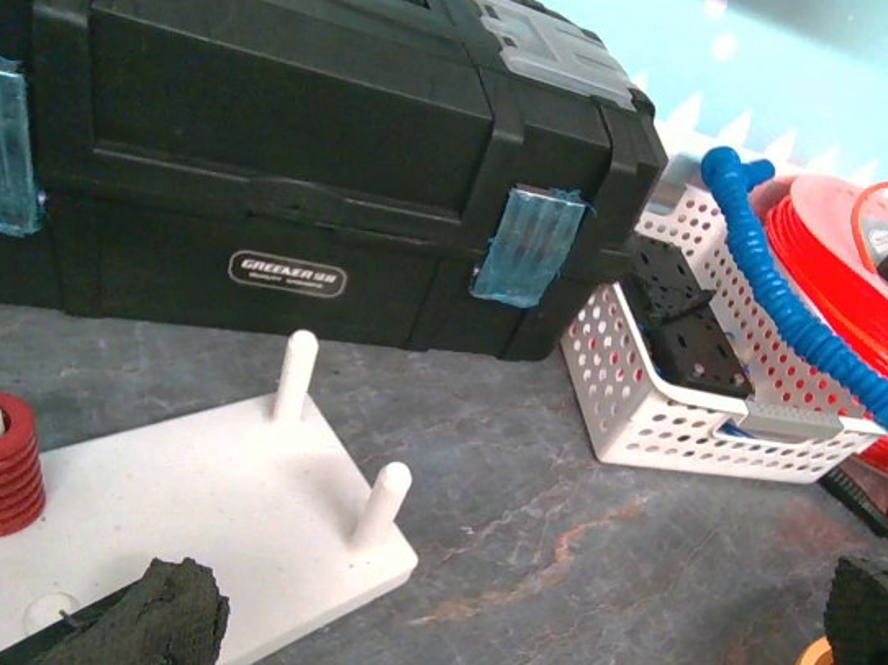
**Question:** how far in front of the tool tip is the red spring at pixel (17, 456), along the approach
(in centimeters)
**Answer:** 11.8cm

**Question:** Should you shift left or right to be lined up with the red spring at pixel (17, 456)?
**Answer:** left

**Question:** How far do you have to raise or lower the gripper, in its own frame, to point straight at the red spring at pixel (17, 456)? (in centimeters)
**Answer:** down: 4.2cm

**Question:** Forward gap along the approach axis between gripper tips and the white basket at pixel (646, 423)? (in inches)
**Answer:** 10.7in

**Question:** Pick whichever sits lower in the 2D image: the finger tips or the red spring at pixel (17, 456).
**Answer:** the finger tips

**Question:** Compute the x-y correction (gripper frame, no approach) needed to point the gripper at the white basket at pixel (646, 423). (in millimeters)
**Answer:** right: 68mm / down: 108mm

